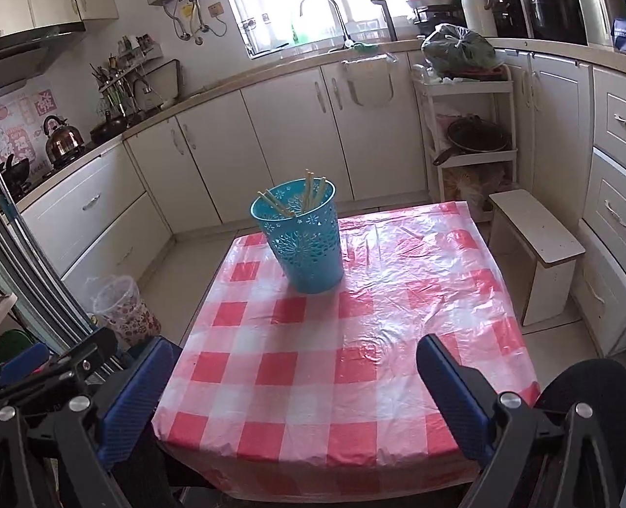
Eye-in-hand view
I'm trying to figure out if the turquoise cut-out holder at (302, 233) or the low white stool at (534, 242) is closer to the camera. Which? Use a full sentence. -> From the camera's viewpoint, the closer of the turquoise cut-out holder at (302, 233) and the low white stool at (534, 242) is the turquoise cut-out holder.
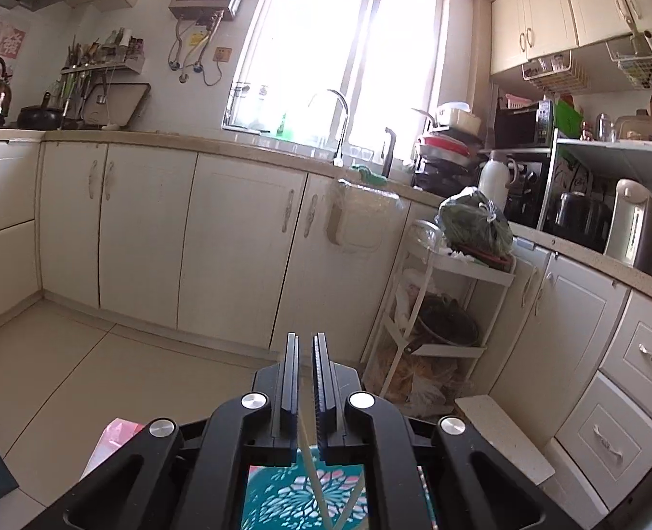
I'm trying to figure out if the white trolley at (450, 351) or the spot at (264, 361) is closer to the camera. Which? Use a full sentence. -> From the camera's viewpoint, the closer of the white trolley at (450, 351) and the spot at (264, 361) is the white trolley at (450, 351).
